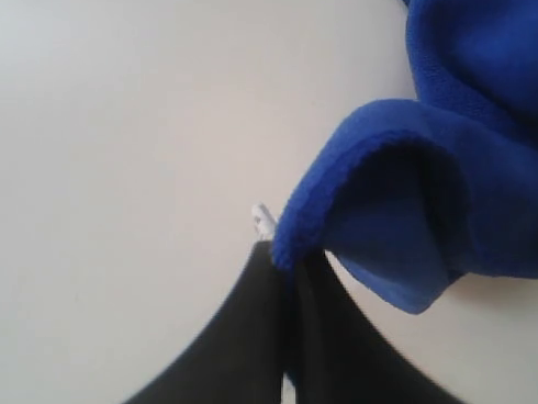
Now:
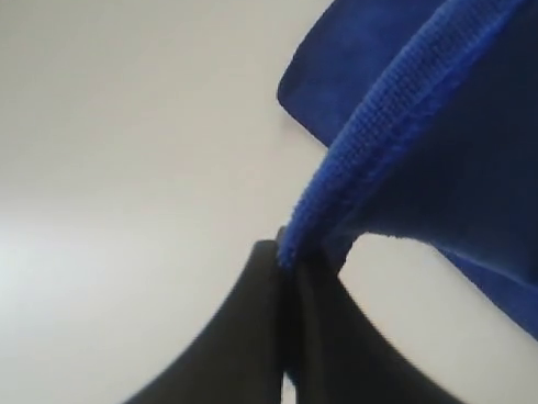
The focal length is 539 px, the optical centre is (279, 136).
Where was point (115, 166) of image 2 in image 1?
out of view
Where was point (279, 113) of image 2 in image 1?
out of view
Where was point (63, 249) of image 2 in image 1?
out of view
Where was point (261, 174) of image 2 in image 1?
out of view
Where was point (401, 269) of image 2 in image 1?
out of view
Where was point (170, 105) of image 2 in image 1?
out of view
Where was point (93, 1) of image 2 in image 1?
out of view
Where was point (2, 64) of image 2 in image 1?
out of view
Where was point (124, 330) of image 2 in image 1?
out of view
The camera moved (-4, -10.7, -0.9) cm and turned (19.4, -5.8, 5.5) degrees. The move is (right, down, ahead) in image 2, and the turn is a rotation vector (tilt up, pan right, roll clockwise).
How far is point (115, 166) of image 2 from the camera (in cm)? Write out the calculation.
Match in image 1: out of view, so can't triangulate
Estimated depth ≈ 38.5 cm
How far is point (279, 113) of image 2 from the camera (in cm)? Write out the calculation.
Match in image 1: out of view, so can't triangulate
Estimated depth ≈ 33.6 cm
